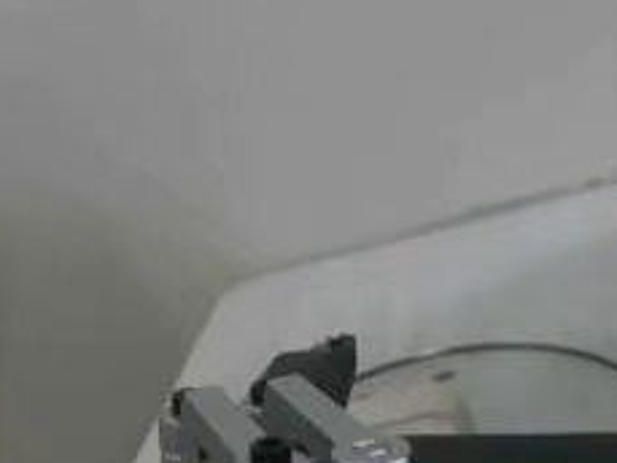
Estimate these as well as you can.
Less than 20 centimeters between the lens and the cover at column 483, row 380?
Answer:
No
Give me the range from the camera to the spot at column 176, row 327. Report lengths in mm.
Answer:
The spot at column 176, row 327 sits about 807 millimeters away.
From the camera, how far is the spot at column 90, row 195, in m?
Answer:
0.767 meters, roughly.
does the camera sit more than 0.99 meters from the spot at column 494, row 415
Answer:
No
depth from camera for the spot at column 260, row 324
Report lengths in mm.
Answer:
Somewhere near 686 millimeters.
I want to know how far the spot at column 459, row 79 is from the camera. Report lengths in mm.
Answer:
The camera is 686 millimeters from the spot at column 459, row 79.
